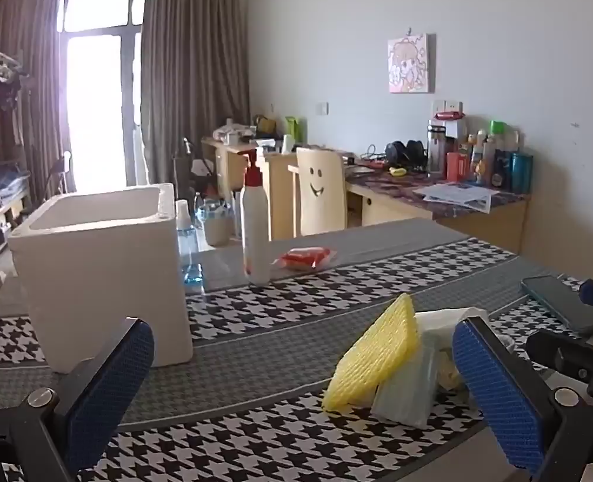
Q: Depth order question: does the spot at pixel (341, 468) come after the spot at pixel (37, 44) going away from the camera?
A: no
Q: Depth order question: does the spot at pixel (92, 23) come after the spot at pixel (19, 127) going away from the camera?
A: yes
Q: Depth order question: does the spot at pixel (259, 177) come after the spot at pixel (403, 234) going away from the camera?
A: no
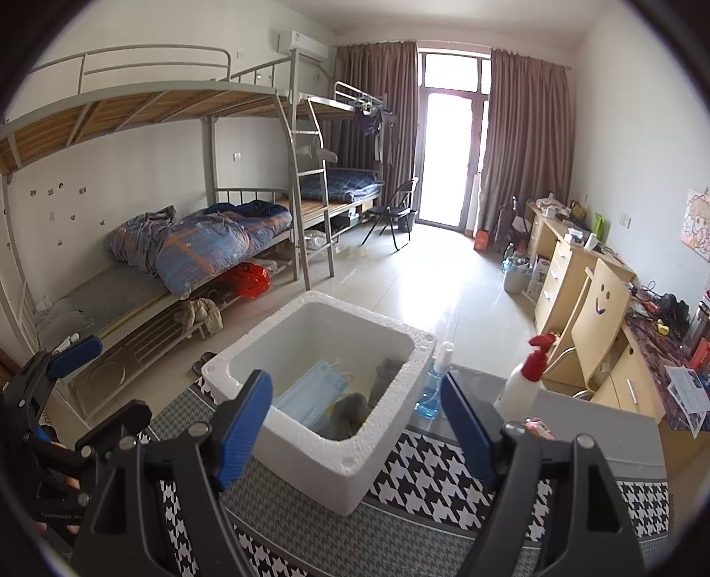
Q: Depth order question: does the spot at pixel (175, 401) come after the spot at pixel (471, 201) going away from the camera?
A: no
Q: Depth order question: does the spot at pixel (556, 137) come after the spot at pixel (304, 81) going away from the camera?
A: no
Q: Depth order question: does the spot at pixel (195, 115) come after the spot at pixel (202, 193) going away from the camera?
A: no
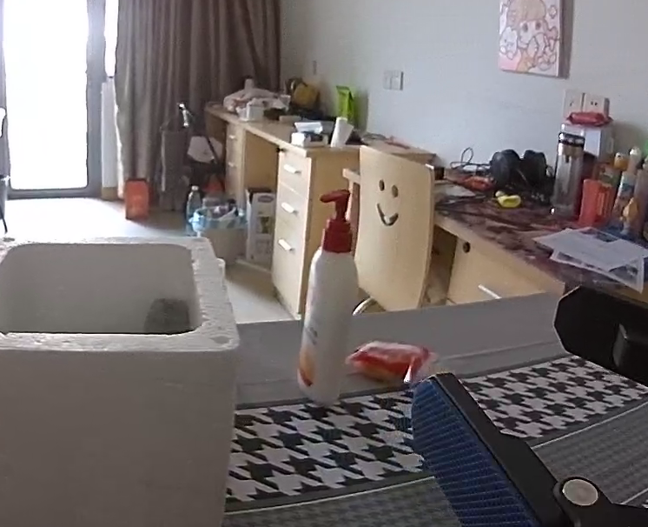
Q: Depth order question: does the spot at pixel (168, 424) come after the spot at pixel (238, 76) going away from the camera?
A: no
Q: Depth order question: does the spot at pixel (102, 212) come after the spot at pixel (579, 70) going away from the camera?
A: yes
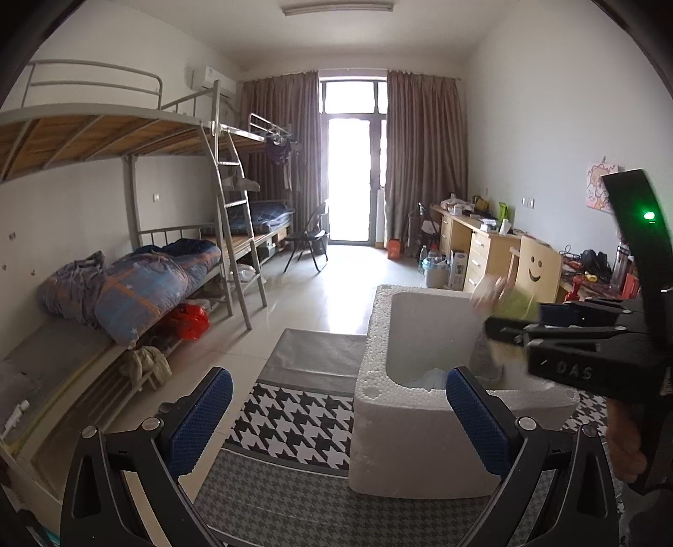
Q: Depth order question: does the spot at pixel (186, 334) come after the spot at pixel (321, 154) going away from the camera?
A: no
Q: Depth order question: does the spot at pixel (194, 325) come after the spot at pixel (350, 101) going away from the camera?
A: no
